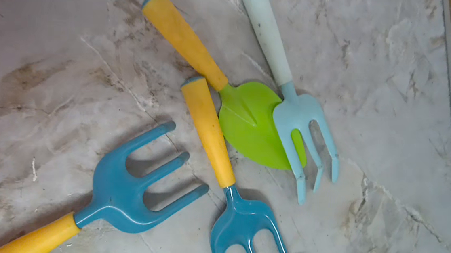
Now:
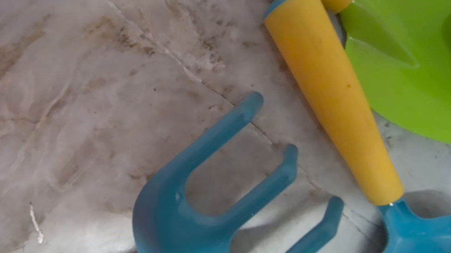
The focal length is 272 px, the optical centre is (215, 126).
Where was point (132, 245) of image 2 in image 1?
[89, 190]
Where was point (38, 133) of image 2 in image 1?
[49, 119]
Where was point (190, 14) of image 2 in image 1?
[146, 76]
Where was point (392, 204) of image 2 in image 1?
[229, 189]
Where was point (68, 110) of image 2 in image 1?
[69, 110]
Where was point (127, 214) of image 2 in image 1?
[90, 173]
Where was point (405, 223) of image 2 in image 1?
[237, 202]
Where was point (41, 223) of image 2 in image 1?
[37, 170]
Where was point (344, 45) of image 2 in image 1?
[219, 108]
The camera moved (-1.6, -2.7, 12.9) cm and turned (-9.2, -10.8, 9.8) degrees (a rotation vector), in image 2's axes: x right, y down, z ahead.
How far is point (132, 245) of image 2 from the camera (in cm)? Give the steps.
Same point in image 1: (89, 190)
Lens distortion: small, but non-square pixels can throw off triangulation
Depth ≈ 13.6 cm
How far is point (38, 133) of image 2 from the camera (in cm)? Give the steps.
Same point in image 1: (49, 119)
Lens distortion: small
Without the rotation = (49, 119) rotated by (9.2, 10.8, -9.8) degrees = (109, 100)
Parallax in x = 109 - 38 = 71 px
Pixels from centre = 109 - 215 = -106 px
Depth = (focal length · move right - pixels from centre · move ahead) / parallax = (272 · (-1.6) - (-106) · 12.9) / 71 = (-435.2 - (-1367.4)) / 71 = 932.2 / 71 = 13.1 cm
